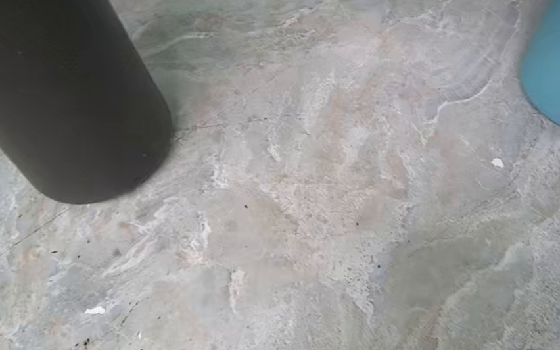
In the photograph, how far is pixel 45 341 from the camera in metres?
0.29

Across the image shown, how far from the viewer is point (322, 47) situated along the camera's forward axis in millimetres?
387

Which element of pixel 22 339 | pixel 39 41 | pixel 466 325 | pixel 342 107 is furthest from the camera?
pixel 342 107

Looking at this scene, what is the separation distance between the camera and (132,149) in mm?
307

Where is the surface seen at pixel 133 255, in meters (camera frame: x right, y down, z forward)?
(-0.091, 0.046, 0.306)

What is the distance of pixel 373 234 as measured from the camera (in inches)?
11.66

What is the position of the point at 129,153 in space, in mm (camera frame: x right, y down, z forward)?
(-96, -15, 307)

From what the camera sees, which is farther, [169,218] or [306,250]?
[169,218]

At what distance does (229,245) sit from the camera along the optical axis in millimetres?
303

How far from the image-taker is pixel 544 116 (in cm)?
32.6

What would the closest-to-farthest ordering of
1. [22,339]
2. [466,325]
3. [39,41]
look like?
[39,41] < [466,325] < [22,339]

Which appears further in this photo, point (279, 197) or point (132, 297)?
point (279, 197)

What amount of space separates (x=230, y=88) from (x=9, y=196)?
0.17 m

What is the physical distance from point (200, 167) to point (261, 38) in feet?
0.44

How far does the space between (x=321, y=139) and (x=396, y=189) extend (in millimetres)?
68

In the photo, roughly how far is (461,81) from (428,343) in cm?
20.1

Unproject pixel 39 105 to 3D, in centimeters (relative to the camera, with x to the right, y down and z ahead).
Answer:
(-12.8, -3.7, 25.9)

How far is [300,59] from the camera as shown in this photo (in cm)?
38.2

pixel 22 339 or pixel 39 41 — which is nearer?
pixel 39 41

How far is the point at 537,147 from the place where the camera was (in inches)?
12.41

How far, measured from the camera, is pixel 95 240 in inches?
12.40

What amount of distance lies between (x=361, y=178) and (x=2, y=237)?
239 mm

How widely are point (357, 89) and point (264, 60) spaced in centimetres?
8.6
